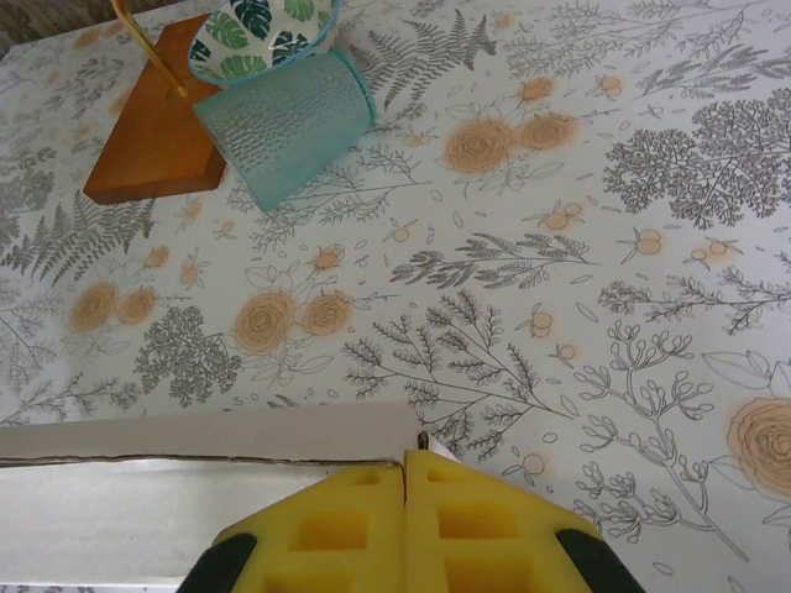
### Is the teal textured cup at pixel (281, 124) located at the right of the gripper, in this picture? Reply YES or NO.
NO

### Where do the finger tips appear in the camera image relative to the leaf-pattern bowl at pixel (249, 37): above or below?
below

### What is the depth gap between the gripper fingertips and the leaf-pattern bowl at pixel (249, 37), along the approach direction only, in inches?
14.9in

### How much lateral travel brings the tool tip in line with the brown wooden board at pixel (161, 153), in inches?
left: 7.3in

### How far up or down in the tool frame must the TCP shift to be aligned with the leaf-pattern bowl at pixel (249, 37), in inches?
up: 3.9in

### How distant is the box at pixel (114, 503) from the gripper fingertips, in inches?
2.6in

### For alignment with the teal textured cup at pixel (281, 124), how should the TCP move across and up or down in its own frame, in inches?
left: 2.7in / up: 1.7in

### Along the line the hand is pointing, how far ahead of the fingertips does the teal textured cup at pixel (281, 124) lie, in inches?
9.1in

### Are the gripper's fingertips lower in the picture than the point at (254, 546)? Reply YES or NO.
NO

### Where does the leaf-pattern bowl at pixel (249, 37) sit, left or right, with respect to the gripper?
left

